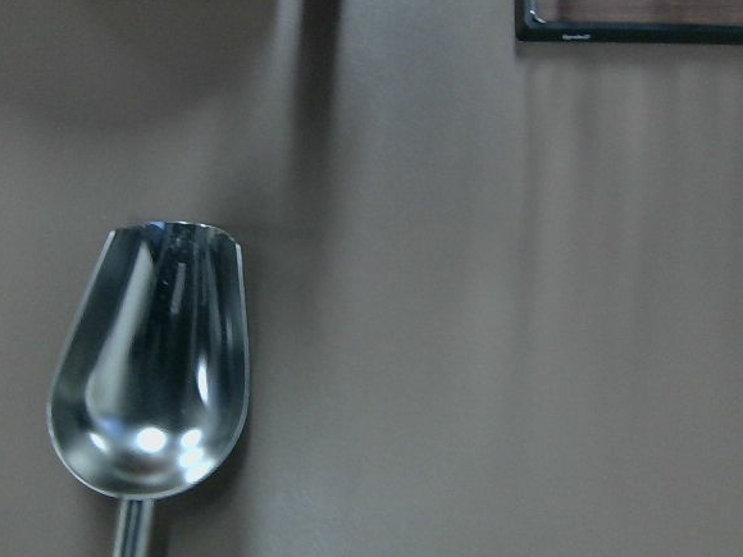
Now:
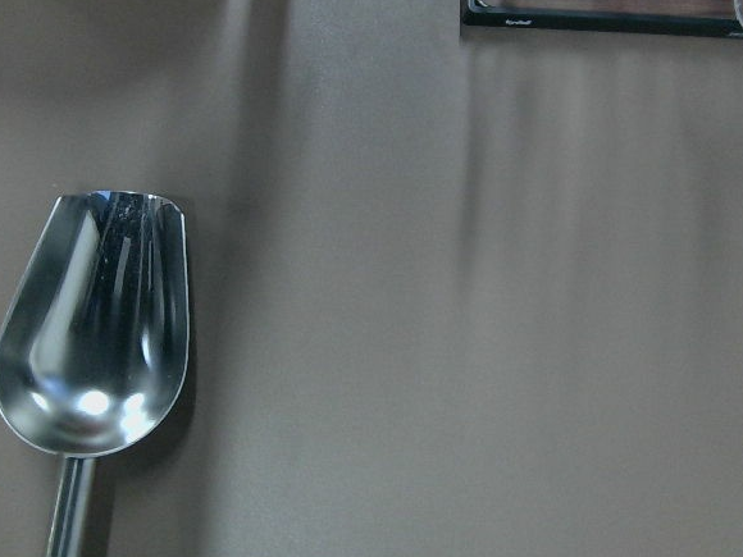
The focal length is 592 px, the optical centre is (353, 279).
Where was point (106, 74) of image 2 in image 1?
[155, 102]
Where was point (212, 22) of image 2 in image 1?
[260, 46]
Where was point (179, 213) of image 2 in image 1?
[234, 243]
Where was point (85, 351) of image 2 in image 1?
[141, 387]
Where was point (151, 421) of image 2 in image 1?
[211, 459]
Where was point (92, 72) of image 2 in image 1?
[141, 100]
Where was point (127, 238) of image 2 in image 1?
[180, 270]
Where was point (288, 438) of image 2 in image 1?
[347, 472]
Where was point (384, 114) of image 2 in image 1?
[438, 135]
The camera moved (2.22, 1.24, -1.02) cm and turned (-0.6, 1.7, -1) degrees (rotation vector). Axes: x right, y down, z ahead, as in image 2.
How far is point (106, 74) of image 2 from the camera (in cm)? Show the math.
Same point in image 1: (155, 102)
Lens distortion: small
Without the rotation = (155, 102) rotated by (0.6, -1.7, 1) degrees = (138, 90)
Disparity in x = 138 − 106 = 32 px
Pixels from centre = 138 − 353 = -215 px
Depth = (focal length × move right − pixels from centre × move ahead) / disparity = (592 × 2.22 − (-215) × (-1.02)) / 32 = (1314.24 − 219.3) / 32 = 1094.94 / 32 = 34.2 cm
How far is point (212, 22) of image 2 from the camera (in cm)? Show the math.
Same point in image 1: (260, 46)
Lens distortion: small
Without the rotation = (260, 46) rotated by (0.6, -1.7, 1) degrees = (246, 36)
Disparity in x = 246 − 212 = 34 px
Pixels from centre = 246 − 353 = -107 px
Depth = (focal length × move right − pixels from centre × move ahead) / disparity = (592 × 2.22 − (-107) × (-1.02)) / 34 = (1314.24 − 109.14) / 34 = 1205.1 / 34 = 35.4 cm
